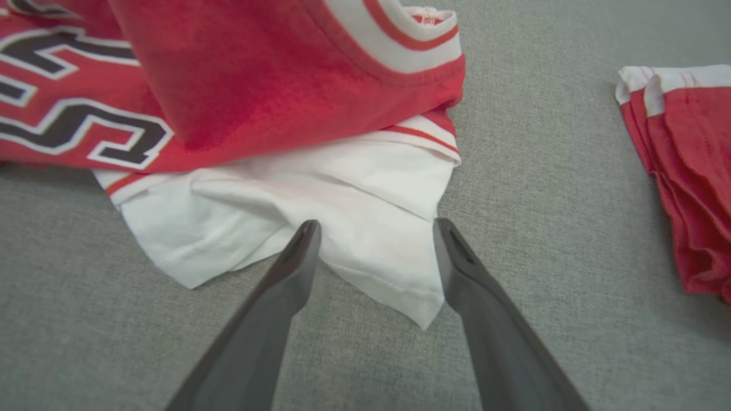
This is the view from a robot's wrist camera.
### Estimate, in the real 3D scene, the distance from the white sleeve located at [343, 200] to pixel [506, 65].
0.152 m

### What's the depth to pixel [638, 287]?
0.133 m

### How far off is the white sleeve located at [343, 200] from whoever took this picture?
0.120 m

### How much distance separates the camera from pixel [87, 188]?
0.129 m

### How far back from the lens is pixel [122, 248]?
0.122 m

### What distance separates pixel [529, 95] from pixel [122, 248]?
0.236 m

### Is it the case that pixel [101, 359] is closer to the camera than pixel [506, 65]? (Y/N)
Y

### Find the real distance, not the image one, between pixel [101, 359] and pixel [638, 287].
0.244 m

